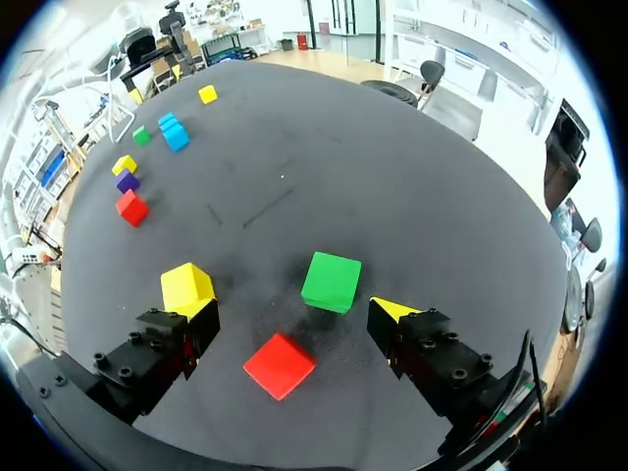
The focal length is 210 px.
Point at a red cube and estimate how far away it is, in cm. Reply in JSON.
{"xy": [280, 366], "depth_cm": 9.3}
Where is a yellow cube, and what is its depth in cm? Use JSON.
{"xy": [187, 285], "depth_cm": 12.2}
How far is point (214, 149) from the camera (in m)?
0.243
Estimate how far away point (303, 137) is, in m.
0.232
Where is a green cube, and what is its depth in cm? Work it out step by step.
Pixel: (333, 281)
Edges: (306, 276), (356, 289)
Span in the image = √((356 − 306)² + (289 − 276)²) = 52 px
Real span ≈ 2.9 cm
Distance = focal length × real span ÷ span in the image = 210 × 2.9 ÷ 52 = 11.7 cm
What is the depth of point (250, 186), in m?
0.199
